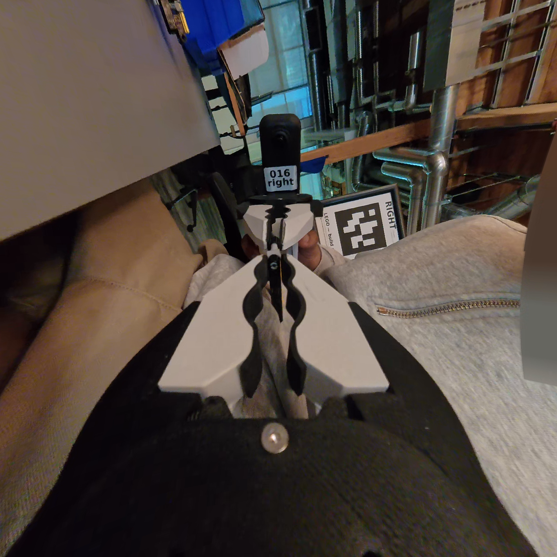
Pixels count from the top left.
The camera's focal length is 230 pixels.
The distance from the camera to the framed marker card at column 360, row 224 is 789 millimetres.
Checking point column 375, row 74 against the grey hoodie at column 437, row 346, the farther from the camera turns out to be point column 375, row 74.
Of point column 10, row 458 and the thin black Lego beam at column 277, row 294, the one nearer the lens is point column 10, row 458.
